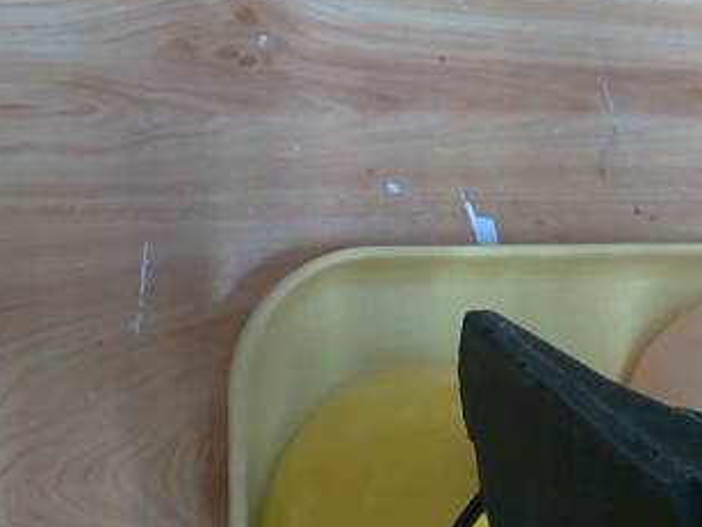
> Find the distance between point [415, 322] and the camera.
It's 236 millimeters away.
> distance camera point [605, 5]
Roughly 262 millimeters.
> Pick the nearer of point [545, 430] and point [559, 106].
Point [545, 430] is the nearer one.
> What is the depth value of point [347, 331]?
It's roughly 228 millimeters from the lens.
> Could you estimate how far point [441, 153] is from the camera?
Around 241 millimeters.
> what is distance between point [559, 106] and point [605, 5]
Looks like 34 millimeters.
